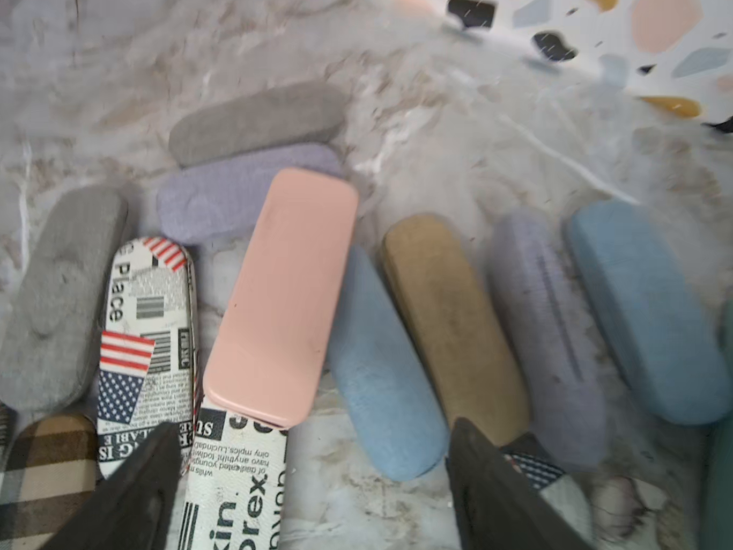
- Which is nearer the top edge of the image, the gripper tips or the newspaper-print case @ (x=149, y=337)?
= the newspaper-print case @ (x=149, y=337)
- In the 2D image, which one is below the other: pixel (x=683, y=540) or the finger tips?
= pixel (x=683, y=540)
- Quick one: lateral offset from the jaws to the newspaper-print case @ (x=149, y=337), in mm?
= left by 119
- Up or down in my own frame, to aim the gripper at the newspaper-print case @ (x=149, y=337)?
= down
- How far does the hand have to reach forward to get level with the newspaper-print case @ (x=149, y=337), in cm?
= 13.4
